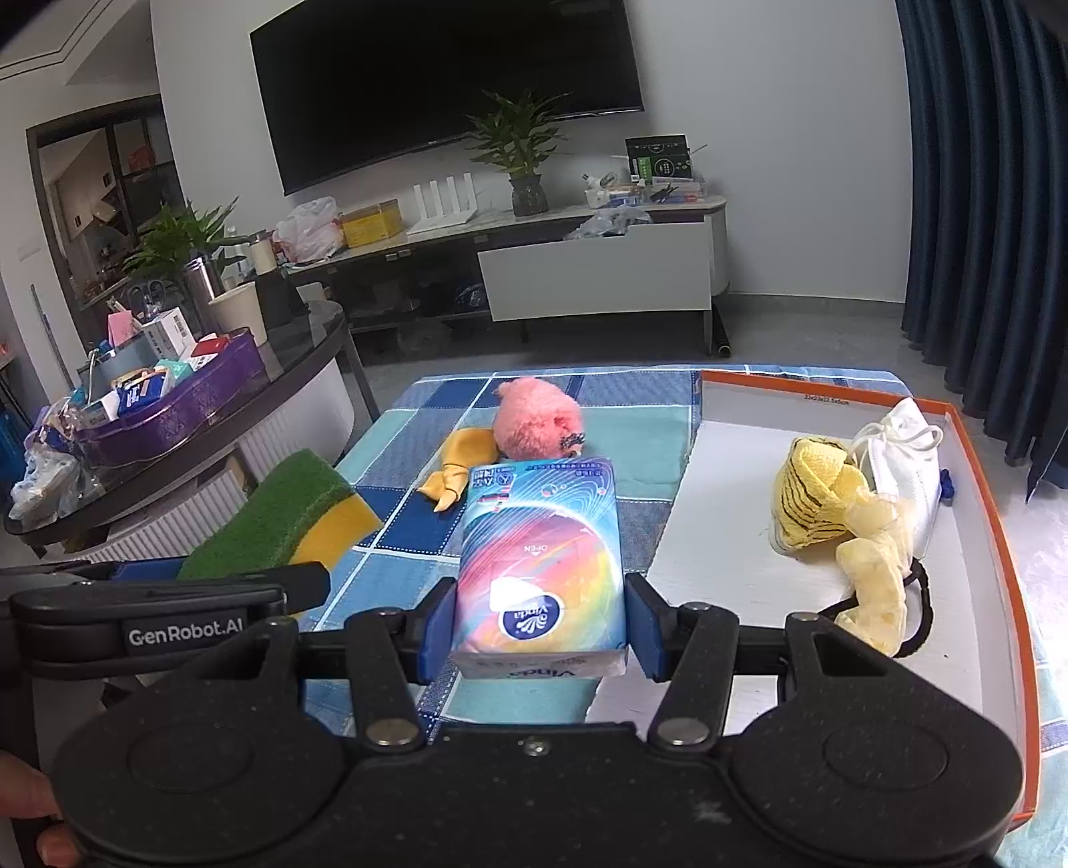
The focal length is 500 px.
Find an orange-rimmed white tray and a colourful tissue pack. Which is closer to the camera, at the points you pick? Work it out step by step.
Orange-rimmed white tray: at (727, 428), depth: about 41.1 cm
Colourful tissue pack: at (540, 561), depth: about 13.5 cm
Comparison: 13.5 < 41.1
Closer: colourful tissue pack
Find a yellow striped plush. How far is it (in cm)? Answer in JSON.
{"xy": [810, 495], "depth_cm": 26.0}
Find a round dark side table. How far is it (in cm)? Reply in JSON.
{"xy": [201, 448], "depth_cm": 49.6}
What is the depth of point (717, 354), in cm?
136.7
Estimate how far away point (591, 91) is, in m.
1.189
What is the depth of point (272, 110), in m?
1.354
